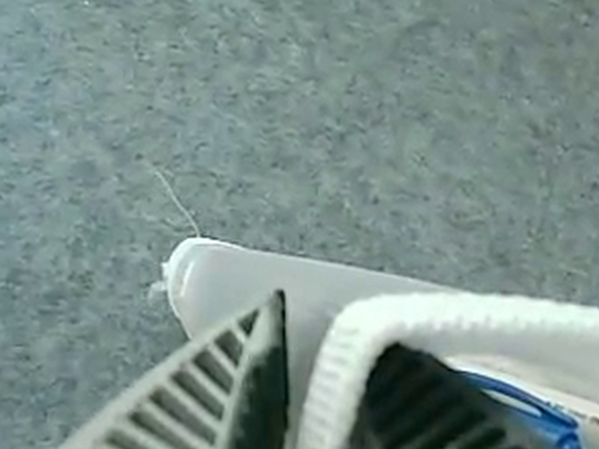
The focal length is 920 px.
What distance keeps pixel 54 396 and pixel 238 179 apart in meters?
0.11

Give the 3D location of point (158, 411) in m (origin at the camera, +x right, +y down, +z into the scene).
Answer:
(-0.016, 0.022, 0.112)

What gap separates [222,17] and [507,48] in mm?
136

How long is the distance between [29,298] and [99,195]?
0.162ft

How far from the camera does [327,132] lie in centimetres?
39.6

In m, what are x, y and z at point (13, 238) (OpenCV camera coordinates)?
(-0.102, 0.005, 0.347)

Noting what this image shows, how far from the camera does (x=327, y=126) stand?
39.8 cm

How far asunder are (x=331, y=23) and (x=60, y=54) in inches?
4.75

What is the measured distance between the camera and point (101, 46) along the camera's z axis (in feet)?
1.33

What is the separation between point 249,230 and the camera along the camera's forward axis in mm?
363

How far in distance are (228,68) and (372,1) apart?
8.5 centimetres

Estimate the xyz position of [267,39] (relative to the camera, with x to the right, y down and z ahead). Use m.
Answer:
(-0.014, -0.083, 0.421)

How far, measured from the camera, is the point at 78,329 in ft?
1.09

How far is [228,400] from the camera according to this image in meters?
0.12

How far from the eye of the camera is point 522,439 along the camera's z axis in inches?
4.00

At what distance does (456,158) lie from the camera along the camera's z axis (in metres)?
0.40

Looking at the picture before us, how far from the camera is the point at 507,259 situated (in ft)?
1.22

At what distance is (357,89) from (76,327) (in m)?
0.16
